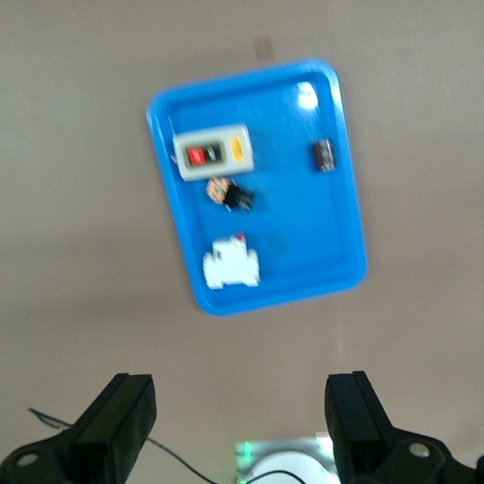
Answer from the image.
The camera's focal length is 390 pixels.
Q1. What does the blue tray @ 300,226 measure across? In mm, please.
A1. My estimate is 264 millimetres.

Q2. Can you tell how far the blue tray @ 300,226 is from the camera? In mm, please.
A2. About 599 millimetres.

